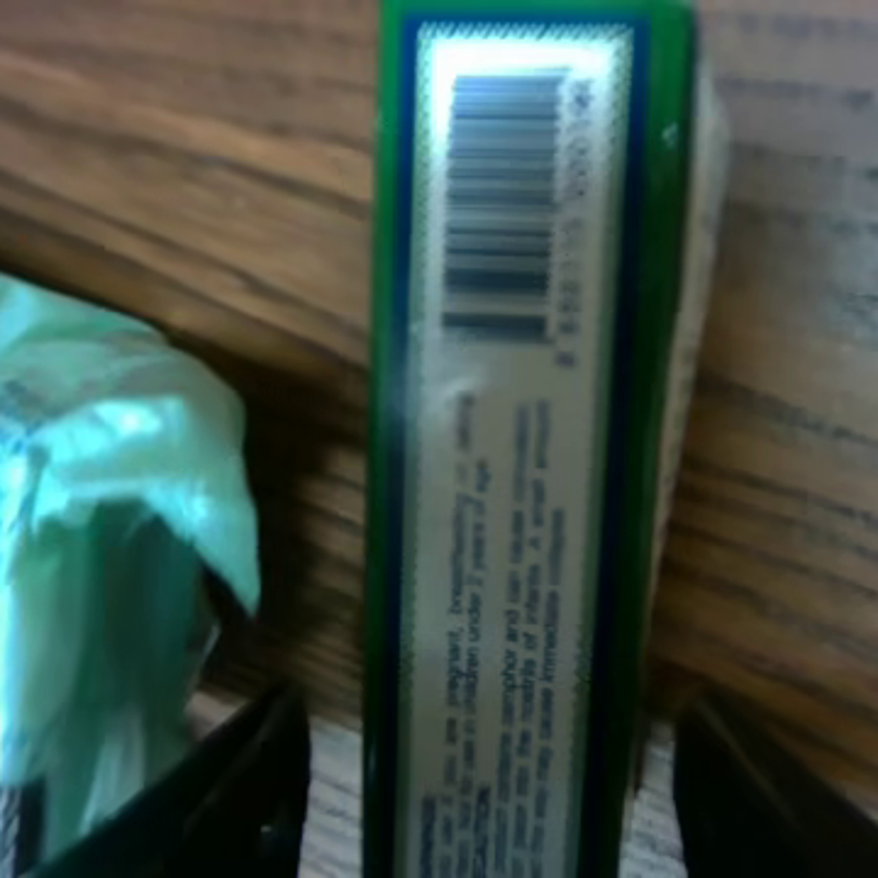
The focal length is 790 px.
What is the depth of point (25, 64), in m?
0.114
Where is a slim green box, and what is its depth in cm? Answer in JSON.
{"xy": [552, 147], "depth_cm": 6.5}
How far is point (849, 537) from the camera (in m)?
0.094
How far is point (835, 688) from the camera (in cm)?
9.7
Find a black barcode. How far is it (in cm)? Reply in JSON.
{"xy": [503, 132], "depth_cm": 6.6}
